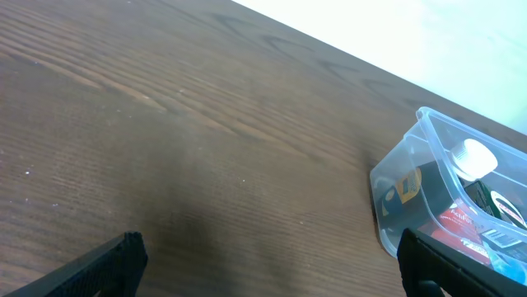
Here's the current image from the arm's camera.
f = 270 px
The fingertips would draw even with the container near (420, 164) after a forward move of 14.1 cm.
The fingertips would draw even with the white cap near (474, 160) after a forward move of 11.5 cm.
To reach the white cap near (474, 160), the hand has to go right.
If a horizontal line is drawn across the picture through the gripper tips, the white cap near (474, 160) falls above it.
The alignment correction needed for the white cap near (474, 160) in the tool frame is 16.7 cm to the right and 2.8 cm down.
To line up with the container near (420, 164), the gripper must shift right.
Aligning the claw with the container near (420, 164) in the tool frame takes 14.1 cm to the right and 4.7 cm down.
